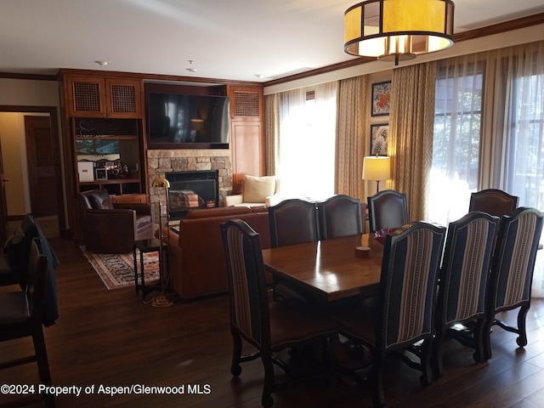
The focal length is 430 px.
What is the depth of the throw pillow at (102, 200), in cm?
612.9
